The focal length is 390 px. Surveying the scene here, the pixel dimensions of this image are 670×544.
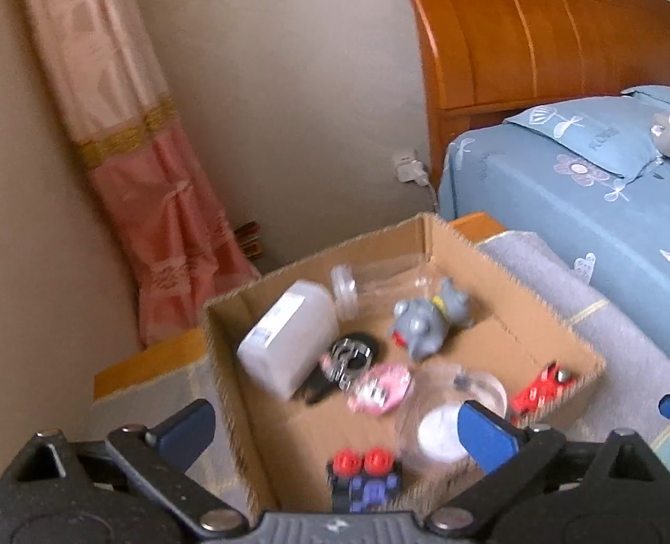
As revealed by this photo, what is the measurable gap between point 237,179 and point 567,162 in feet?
2.995

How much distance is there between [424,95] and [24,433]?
130.1 cm

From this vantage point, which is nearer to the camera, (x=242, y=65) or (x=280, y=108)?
(x=242, y=65)

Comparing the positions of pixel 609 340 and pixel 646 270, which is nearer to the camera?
pixel 609 340

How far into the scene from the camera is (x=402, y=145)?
1.252 m

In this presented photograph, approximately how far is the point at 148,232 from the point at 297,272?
556 mm

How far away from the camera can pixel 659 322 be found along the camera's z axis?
1.691 feet

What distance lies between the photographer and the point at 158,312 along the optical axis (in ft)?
2.560

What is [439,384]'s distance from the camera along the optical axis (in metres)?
0.296

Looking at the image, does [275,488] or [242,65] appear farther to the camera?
[242,65]

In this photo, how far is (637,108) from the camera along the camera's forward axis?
0.943m

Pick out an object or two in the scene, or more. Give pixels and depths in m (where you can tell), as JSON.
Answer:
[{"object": "blue-and-red toy", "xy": [365, 476], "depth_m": 0.235}, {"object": "clear jar", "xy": [368, 284]}, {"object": "red toy car", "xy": [544, 384], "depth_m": 0.234}, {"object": "cardboard box", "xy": [493, 268], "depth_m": 0.325}, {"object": "grey mat", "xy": [621, 347], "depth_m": 0.310}, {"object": "white bottle", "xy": [288, 339], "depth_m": 0.305}]

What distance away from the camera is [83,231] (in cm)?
64.6

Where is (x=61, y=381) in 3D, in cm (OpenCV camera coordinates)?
(-35.4, 13.2, 40.5)

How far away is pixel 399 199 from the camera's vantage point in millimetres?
1353

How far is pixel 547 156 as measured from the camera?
87.9 centimetres

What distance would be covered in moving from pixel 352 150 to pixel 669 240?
3.041ft

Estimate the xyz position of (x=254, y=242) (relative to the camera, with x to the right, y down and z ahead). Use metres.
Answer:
(-0.239, -0.089, 1.162)
